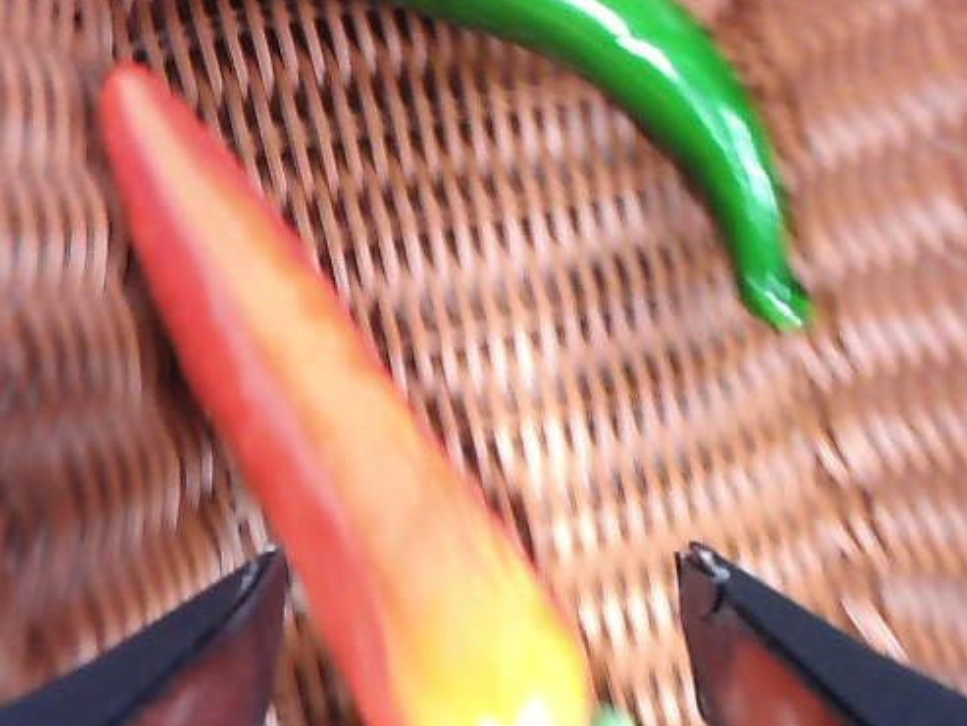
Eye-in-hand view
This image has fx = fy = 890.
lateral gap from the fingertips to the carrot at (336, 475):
3 cm to the left
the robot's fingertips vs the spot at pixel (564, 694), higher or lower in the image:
higher
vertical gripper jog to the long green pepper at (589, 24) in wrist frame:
8 cm up
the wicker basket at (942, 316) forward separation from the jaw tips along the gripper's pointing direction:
6 cm
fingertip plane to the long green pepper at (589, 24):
9 cm
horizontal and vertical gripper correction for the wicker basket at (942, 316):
9 cm to the right / 2 cm up
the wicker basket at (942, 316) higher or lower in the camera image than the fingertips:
higher
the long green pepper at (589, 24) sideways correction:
2 cm to the right
